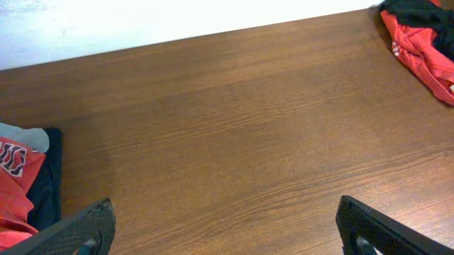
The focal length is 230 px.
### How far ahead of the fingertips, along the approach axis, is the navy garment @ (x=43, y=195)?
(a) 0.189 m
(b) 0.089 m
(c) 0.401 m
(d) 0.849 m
(a) 0.189 m

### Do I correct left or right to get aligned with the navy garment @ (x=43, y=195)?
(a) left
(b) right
(a) left

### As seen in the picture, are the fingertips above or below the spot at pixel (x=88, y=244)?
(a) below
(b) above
(b) above

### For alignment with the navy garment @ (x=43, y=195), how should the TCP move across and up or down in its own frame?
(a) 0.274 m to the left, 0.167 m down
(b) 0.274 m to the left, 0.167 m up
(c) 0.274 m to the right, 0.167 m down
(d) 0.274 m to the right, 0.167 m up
(a) 0.274 m to the left, 0.167 m down

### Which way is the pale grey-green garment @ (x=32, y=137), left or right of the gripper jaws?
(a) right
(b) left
(b) left

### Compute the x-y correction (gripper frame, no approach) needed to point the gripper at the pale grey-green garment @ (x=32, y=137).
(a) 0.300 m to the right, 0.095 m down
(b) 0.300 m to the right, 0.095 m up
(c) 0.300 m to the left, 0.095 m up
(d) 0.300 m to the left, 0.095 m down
(d) 0.300 m to the left, 0.095 m down

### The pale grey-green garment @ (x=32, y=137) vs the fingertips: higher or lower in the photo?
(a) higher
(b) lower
(a) higher

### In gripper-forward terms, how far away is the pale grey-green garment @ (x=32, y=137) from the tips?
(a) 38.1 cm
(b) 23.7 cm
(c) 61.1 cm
(b) 23.7 cm

